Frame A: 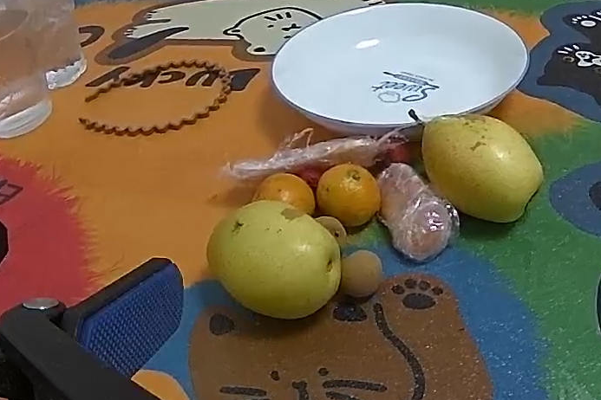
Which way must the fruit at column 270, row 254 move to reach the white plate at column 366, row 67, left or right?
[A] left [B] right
B
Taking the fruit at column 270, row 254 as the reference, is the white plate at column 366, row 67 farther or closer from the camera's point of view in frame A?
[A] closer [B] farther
B
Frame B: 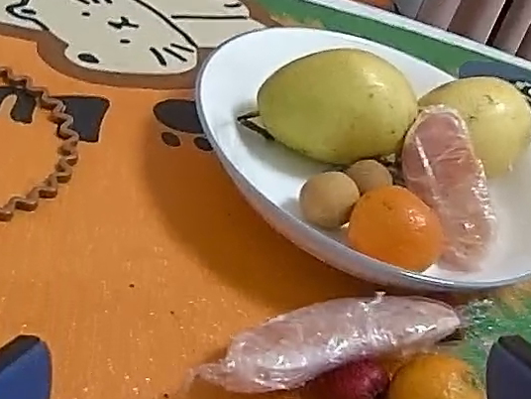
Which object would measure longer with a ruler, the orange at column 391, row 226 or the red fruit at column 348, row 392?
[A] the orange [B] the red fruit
A
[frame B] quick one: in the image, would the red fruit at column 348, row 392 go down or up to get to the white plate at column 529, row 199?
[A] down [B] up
B
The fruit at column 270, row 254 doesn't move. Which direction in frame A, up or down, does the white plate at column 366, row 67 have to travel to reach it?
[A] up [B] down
B
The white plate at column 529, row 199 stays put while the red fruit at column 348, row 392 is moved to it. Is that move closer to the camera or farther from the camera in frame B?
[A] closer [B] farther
B
